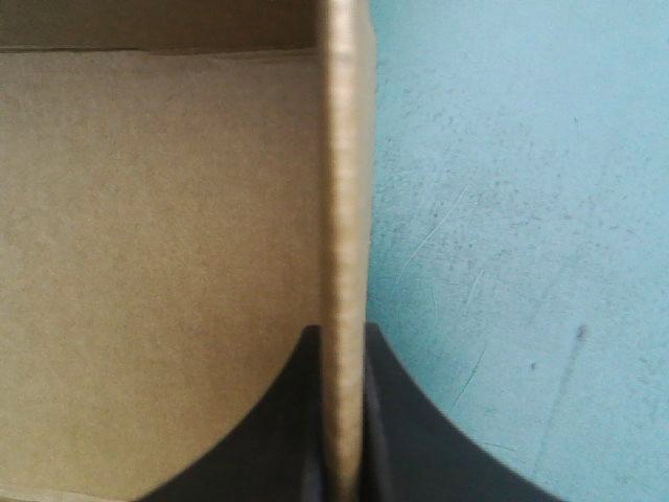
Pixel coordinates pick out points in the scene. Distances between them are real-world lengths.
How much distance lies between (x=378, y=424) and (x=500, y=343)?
28.7 centimetres

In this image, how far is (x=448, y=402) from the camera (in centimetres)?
33.9

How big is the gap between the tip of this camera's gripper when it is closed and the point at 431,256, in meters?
0.246

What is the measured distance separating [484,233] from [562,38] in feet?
0.508

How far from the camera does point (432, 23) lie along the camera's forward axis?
391mm

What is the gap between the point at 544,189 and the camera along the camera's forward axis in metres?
0.358

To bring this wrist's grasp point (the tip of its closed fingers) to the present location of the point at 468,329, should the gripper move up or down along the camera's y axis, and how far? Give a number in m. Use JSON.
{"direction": "down", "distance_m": 0.037}

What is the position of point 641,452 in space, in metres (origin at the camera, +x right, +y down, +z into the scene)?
(0.190, 0.139, 0.320)

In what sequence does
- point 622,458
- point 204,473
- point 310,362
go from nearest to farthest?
point 204,473 < point 310,362 < point 622,458

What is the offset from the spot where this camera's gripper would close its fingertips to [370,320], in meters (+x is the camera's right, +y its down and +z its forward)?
(0.024, 0.033, 0.233)

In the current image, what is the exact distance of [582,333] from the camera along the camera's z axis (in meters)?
0.337

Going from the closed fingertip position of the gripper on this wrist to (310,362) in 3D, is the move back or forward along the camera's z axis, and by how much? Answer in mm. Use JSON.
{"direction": "back", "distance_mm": 23}

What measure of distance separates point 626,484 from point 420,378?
0.137 m

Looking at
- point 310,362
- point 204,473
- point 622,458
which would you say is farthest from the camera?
point 622,458

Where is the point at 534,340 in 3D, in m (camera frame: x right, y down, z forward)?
(0.132, 0.074, 0.340)

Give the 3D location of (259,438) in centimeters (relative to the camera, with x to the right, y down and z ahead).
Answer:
(-1.1, 3.1, 7.5)

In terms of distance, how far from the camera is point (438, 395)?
1.116 feet

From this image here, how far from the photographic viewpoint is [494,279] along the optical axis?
0.350m

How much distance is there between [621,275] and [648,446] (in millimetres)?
105

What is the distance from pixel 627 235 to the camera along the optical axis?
0.345 metres

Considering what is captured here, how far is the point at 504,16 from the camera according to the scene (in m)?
0.385

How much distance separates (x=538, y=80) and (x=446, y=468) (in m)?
0.361

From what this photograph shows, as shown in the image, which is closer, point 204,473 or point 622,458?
point 204,473

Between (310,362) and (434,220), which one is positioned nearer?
(310,362)

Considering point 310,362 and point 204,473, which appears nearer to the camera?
point 204,473

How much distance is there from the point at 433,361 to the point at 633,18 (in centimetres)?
28.2

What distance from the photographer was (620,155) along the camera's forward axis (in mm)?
355
